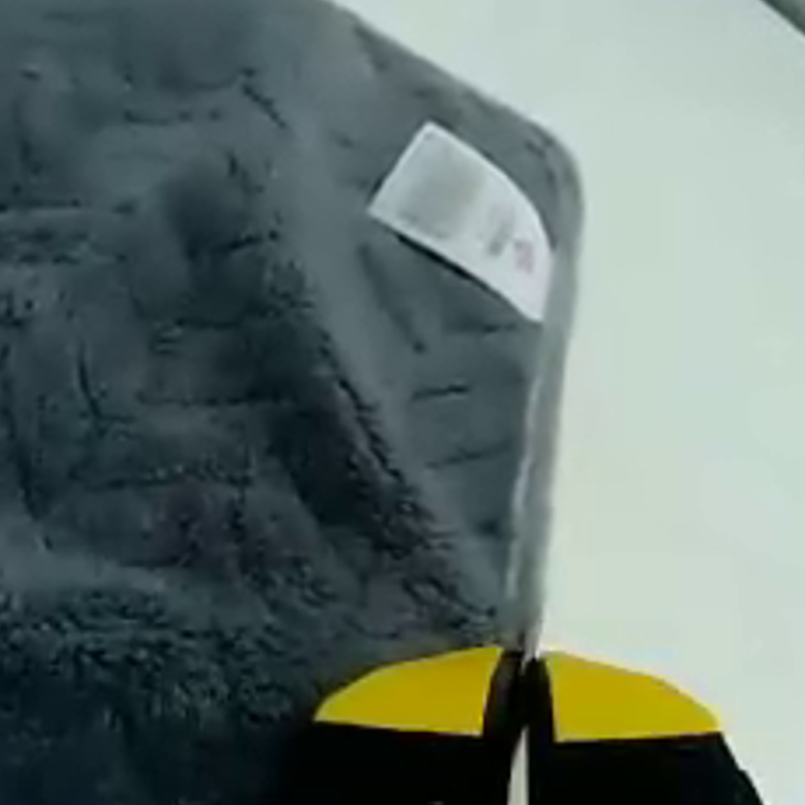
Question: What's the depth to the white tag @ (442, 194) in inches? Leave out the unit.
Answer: 7.4

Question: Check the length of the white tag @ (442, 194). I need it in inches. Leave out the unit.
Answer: 1.9

